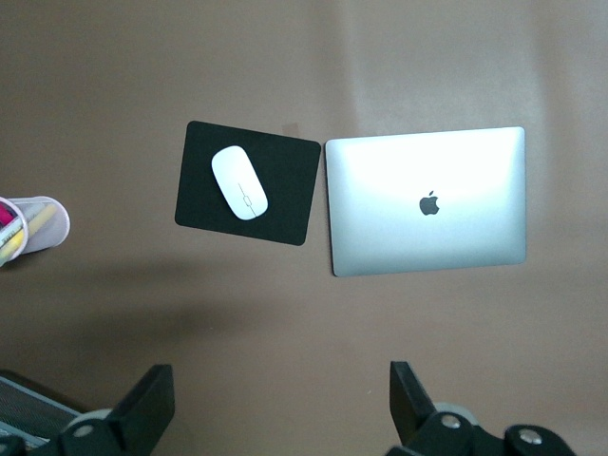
How far are you from the white mouse located at (x=235, y=175)? Measure from the fingertips. Give it in mm. Tell me briefly. Answer: The Euclidean distance from the gripper fingertips to the white mouse located at (x=235, y=175) is 419mm.
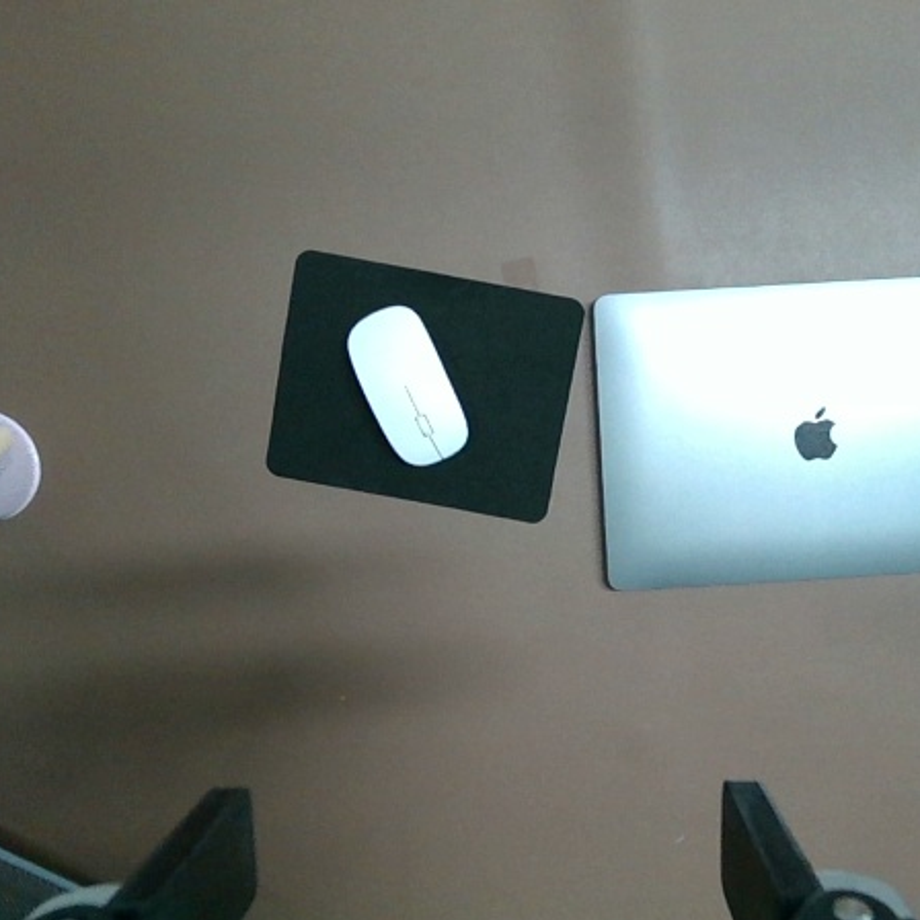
How far are you from the white mouse located at (x=405, y=385)? Measure from the fingertips. Give it in mm. Tell me briefly. Answer: The Euclidean distance from the gripper fingertips to the white mouse located at (x=405, y=385) is 417mm.
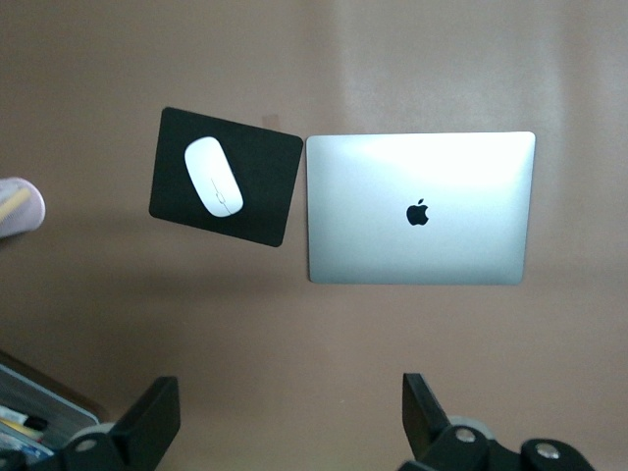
How far are you from the laptop located at (x=408, y=208)? Measure from the fingertips. Give it in mm. Tell me briefly. Answer: The Euclidean distance from the gripper fingertips to the laptop located at (x=408, y=208) is 405mm.
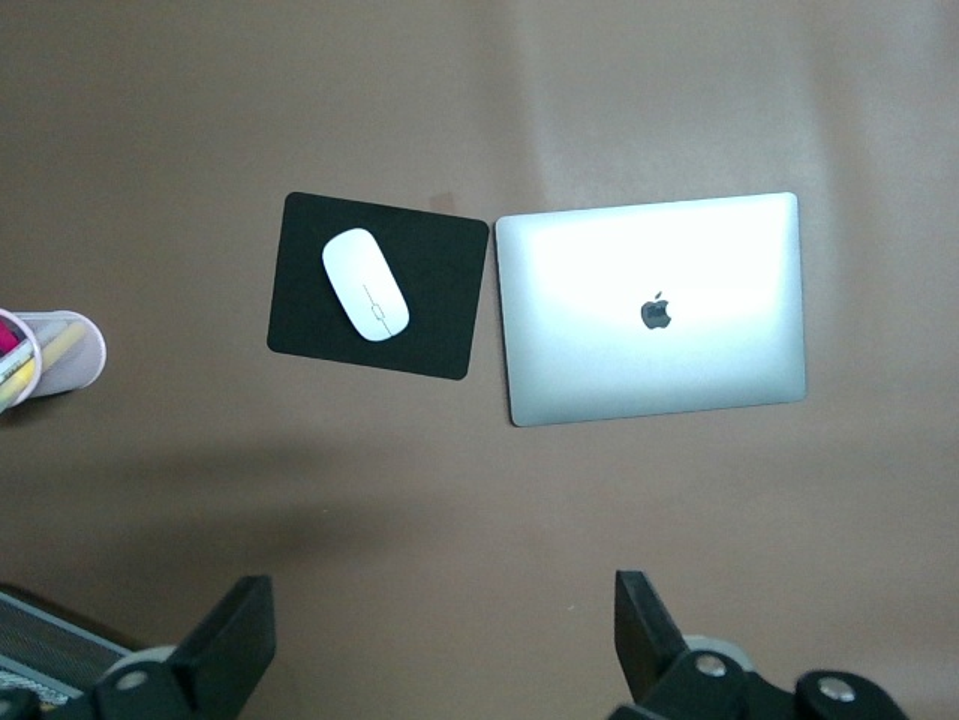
How far are you from the white mouse located at (x=357, y=270)? Measure from the fingertips. Give it in mm. Tell me briefly. Answer: The Euclidean distance from the gripper fingertips to the white mouse located at (x=357, y=270) is 443mm.
